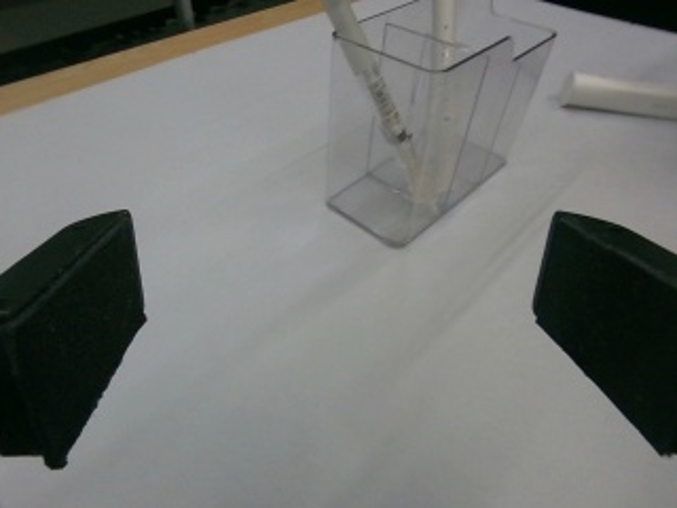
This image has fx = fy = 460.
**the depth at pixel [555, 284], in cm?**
9.4

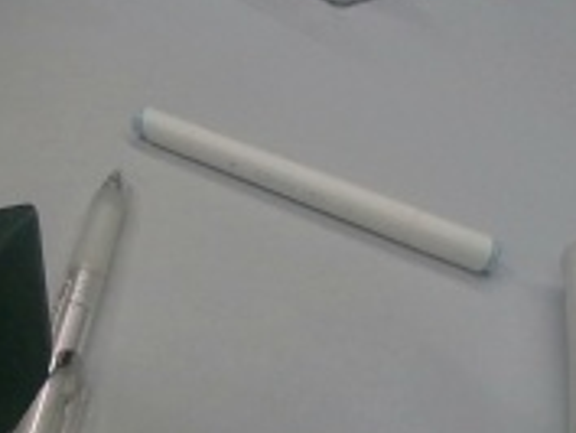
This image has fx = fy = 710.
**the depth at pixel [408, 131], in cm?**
29.6

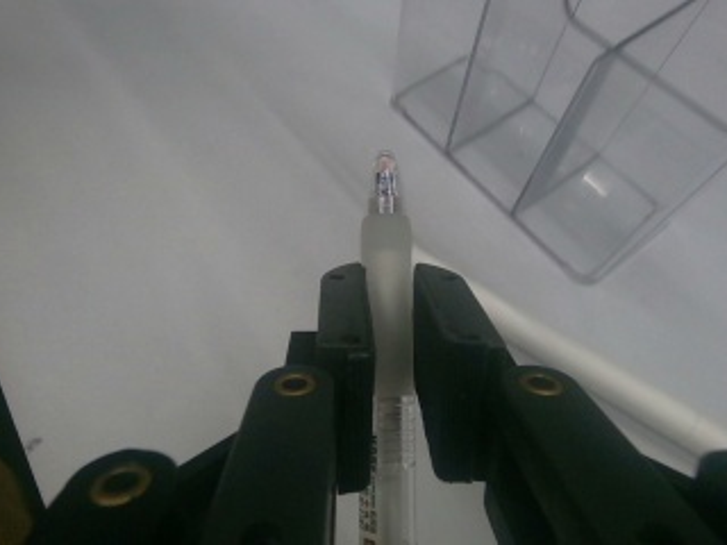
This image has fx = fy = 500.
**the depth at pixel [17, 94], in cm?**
22.9

